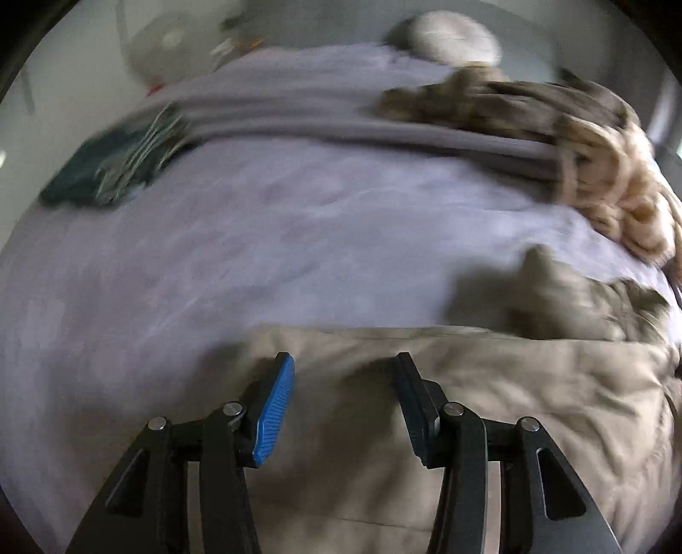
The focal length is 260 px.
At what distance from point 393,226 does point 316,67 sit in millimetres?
828

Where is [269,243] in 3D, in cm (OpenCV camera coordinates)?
(-6.4, -4.1, 21.8)

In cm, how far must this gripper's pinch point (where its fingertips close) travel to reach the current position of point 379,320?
6.3

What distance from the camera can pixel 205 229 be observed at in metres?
0.225

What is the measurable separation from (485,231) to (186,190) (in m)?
0.352

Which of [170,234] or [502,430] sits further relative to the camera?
[170,234]

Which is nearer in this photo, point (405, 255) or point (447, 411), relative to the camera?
point (447, 411)

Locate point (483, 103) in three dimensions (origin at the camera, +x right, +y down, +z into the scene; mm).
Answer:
(176, -234, 232)

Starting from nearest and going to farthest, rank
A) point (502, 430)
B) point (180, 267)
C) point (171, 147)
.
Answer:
point (502, 430)
point (180, 267)
point (171, 147)

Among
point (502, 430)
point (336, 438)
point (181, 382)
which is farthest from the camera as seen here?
point (181, 382)

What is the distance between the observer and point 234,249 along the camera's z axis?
0.213 m

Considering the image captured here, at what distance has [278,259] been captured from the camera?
21.0 cm

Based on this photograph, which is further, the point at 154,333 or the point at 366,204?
the point at 366,204

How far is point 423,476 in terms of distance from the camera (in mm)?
91

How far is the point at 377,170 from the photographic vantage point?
0.969 ft

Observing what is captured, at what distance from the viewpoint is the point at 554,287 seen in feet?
0.447

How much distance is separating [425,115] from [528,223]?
209mm

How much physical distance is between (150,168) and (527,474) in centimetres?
46.1

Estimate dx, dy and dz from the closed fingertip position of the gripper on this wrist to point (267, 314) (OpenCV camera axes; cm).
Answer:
(-5.4, -1.8, 5.2)

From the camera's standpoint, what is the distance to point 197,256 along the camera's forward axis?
0.206 meters

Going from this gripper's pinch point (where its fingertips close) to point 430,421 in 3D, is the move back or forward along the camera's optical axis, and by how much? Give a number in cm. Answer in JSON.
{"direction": "back", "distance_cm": 6.0}

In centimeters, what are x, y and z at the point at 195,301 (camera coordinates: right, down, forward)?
(-11.5, 0.9, 18.2)

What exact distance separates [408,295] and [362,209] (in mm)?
104

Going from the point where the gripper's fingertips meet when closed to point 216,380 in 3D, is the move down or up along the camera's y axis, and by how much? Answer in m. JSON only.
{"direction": "down", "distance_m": 0.025}

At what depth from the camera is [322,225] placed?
0.768ft

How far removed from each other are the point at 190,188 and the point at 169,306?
0.170 meters

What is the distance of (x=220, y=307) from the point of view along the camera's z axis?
0.597ft
